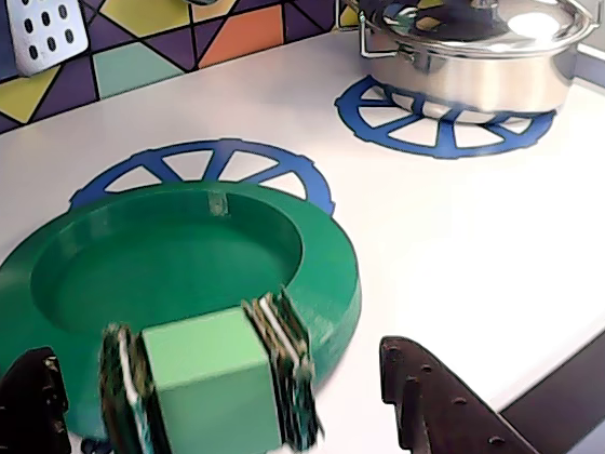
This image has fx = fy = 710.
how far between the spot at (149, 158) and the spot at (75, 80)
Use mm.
It comes to 93 mm.

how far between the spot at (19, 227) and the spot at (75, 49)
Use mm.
It comes to 112 mm.

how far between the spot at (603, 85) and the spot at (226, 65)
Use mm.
It comes to 226 mm.

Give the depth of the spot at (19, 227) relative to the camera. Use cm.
30.4 cm or so.

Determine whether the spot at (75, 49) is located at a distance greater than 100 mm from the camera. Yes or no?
yes

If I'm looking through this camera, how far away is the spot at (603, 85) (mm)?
382 mm from the camera.

